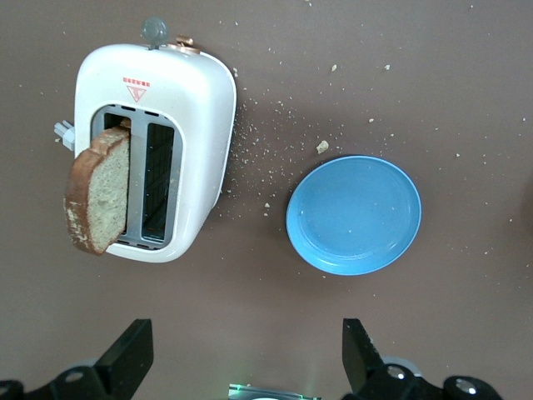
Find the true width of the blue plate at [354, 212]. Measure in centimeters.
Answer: 19.8
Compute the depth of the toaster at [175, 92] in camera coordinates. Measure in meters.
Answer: 0.285
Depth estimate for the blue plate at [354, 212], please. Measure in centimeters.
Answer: 49.5
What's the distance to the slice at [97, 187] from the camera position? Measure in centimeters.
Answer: 26.9
